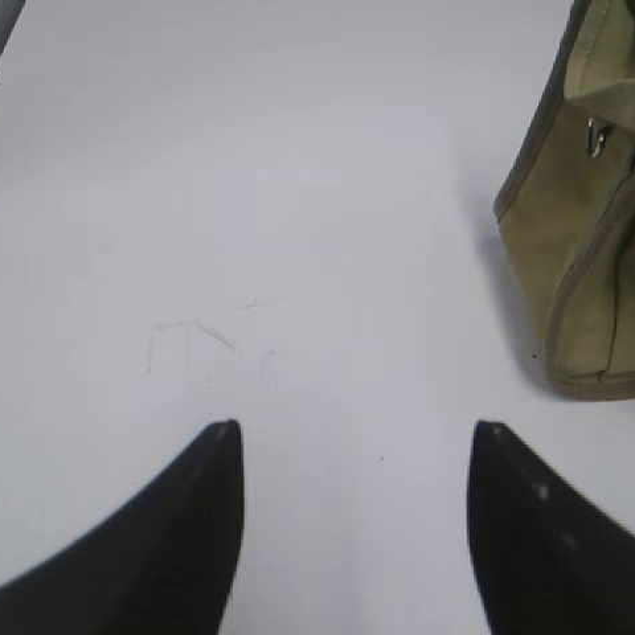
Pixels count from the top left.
side offset the yellow bag near x=633, y=263:
0.140 m to the right
the yellow bag near x=633, y=263 z distance from camera:
0.323 m
